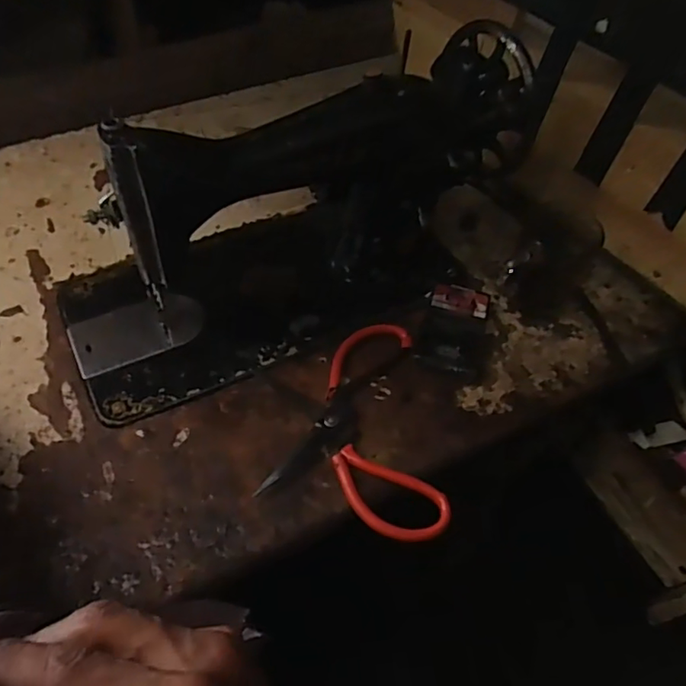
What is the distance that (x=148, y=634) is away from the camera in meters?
0.227

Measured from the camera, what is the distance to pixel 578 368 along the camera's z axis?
1.722 ft

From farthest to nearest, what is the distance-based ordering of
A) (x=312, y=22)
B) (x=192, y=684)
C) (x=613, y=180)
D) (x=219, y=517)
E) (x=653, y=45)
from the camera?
(x=312, y=22) → (x=613, y=180) → (x=653, y=45) → (x=219, y=517) → (x=192, y=684)

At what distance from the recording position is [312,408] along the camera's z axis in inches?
19.14

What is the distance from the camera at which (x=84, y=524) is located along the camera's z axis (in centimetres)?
42.0

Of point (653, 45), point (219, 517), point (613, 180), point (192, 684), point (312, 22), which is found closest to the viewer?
point (192, 684)

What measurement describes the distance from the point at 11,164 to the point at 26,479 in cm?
40.9

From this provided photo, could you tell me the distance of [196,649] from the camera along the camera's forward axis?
0.225 m

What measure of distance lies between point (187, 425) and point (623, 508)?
0.431 metres

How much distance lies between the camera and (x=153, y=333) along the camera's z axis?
0.523 metres

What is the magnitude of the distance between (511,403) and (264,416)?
0.699 feet

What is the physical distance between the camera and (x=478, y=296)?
1.806ft

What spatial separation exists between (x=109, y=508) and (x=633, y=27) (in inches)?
22.39

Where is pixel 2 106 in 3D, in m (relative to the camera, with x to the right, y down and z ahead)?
(-0.430, -0.299, 0.730)

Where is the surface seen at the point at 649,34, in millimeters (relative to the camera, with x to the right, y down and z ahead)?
(250, -252, 472)

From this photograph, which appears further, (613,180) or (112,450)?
(613,180)

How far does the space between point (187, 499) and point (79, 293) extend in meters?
0.240

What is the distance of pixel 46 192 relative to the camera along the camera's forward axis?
63.4 cm

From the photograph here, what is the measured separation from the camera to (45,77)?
2.455 ft

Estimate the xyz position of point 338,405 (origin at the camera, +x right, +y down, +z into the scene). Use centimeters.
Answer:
(-0.4, 5.4, 49.4)

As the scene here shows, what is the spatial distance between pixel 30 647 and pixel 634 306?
0.567 meters

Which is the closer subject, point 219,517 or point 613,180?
point 219,517
